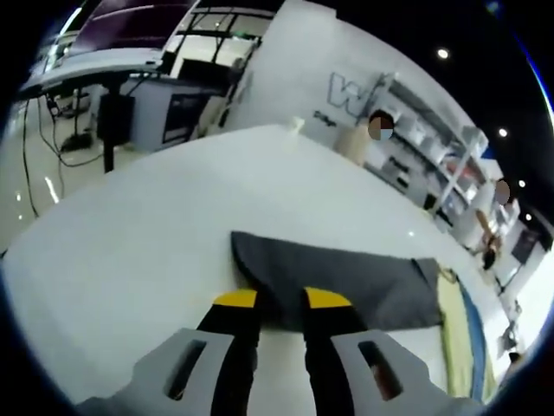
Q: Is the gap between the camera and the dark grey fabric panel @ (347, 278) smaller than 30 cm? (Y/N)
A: Y
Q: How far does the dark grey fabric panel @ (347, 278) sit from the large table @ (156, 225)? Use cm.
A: It's about 19.5 cm.
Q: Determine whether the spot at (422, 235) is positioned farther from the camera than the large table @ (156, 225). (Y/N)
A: Y
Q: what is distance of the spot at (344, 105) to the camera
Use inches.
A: Estimated at 86.6 in.
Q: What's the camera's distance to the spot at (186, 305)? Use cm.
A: Maybe 9.6 cm.
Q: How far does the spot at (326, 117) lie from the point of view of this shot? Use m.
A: Its depth is about 2.330 m.
